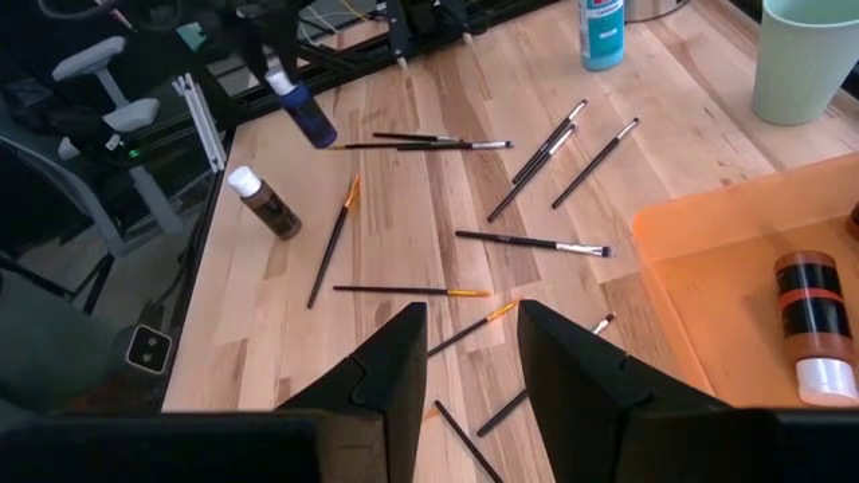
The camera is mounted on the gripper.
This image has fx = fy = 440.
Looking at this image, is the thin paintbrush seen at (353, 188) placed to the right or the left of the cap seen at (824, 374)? Left.
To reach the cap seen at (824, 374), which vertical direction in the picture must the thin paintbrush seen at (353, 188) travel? Down.
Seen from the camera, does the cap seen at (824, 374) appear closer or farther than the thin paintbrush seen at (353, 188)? Closer.
